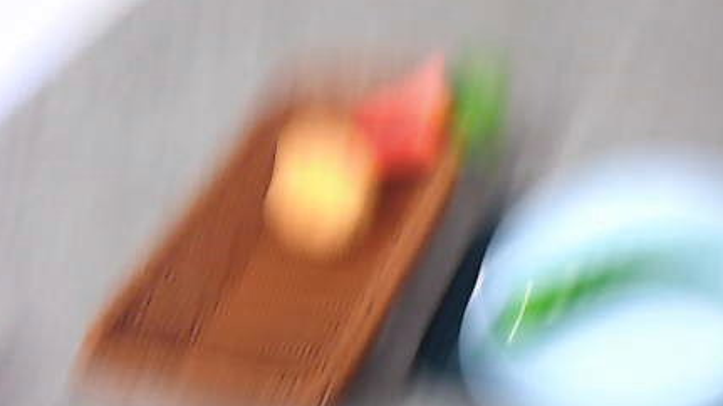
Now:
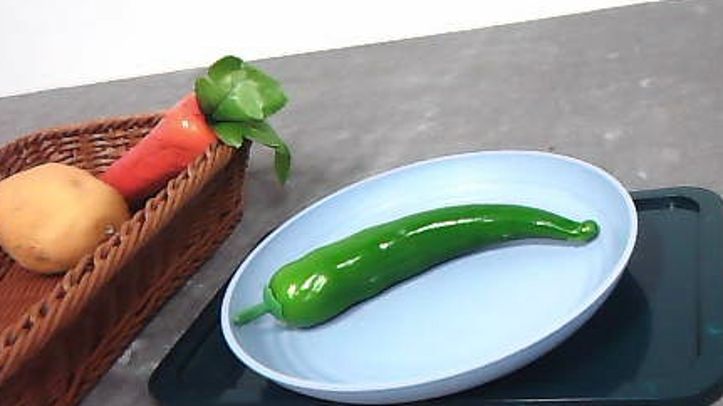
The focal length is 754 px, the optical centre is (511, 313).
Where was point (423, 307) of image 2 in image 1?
[618, 328]
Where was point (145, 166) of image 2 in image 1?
[389, 149]
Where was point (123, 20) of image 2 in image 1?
out of view
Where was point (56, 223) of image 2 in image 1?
[333, 209]
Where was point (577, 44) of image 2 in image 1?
out of view
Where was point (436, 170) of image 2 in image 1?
[633, 190]
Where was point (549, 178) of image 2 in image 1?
out of view
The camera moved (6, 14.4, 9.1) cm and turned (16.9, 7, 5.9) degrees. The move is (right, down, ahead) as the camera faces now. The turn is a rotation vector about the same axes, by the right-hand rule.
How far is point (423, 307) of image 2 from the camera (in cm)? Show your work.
Same point in image 1: (618, 328)
Lens distortion: small
Without the rotation = (618, 328) rotated by (-16.9, -7, -5.9) degrees = (540, 550)
Disparity in y = 550 - 307 = 243 px
Pixels from centre = 550 - 313 = 237 px
Depth = (focal length · move down - pixels from centre · move ahead) / disparity = (754 · 14.4 - 237 · 9.1) / 243 = (10857.6 - 2156.7) / 243 = 8700.9 / 243 = 35.8 cm
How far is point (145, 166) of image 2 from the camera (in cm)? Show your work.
Same point in image 1: (389, 149)
Lens distortion: small
Without the rotation = (389, 149) rotated by (-16.9, -7, -5.9) degrees = (290, 391)
Disparity in y = 391 - 166 = 225 px
Pixels from centre = 391 - 313 = 78 px
Depth = (focal length · move down - pixels from centre · move ahead) / disparity = (754 · 14.4 - 78 · 9.1) / 225 = (10857.6 - 709.8) / 225 = 10147.8 / 225 = 45.1 cm
